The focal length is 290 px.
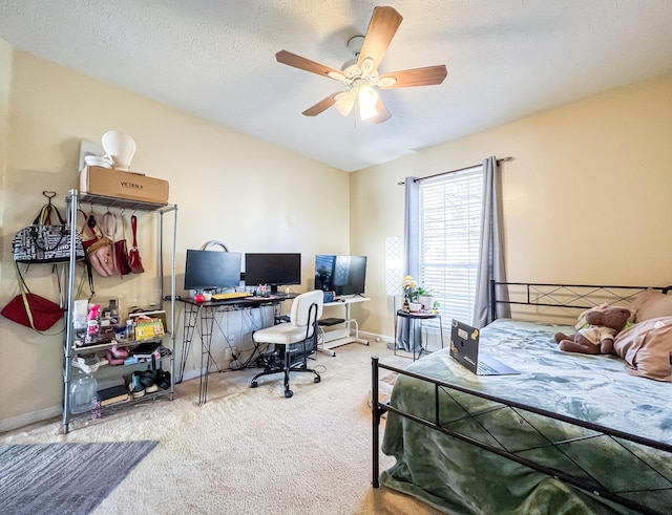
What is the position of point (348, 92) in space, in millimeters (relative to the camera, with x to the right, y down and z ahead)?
(88, -1208, 2100)

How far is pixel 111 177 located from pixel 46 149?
1.94 feet

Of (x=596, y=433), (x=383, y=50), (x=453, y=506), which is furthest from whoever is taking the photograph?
(x=383, y=50)

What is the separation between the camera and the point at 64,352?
2.23 meters

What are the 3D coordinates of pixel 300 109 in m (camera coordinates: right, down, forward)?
(-0.36, -1.53, 2.96)

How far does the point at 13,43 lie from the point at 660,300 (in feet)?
16.4

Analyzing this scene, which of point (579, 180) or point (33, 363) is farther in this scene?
point (579, 180)

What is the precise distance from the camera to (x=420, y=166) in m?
4.06

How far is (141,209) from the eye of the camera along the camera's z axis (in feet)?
8.74

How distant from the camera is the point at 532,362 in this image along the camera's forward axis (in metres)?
1.73

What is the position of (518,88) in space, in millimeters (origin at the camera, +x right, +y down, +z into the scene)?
(1650, -1531, 2596)

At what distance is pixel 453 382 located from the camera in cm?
140

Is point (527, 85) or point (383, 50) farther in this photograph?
point (527, 85)

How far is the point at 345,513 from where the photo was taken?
4.47 ft

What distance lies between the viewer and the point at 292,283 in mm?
3570

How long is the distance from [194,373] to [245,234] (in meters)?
1.63

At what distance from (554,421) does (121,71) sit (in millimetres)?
3632

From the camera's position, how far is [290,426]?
211cm

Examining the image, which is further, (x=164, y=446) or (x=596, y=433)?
(x=164, y=446)

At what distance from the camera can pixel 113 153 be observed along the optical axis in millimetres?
2273

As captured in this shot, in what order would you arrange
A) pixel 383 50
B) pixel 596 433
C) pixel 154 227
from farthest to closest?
pixel 154 227
pixel 383 50
pixel 596 433

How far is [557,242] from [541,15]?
2031 millimetres

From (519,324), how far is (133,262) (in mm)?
3620
